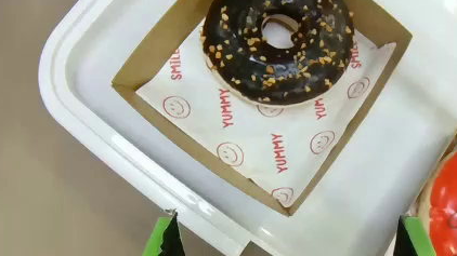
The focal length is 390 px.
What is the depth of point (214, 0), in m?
0.233
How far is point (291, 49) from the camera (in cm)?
22.5
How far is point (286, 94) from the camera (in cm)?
22.3
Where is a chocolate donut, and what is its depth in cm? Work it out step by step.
Location: (272, 76)
Edges: (206, 20), (350, 52)
Apparent span = √((350 - 206)² + (52 - 20)²) = 148 px
Actual span ≈ 8.9 cm
Distance = focal length · actual span / apparent span = 390 · 8.9 / 148 = 23.5 cm
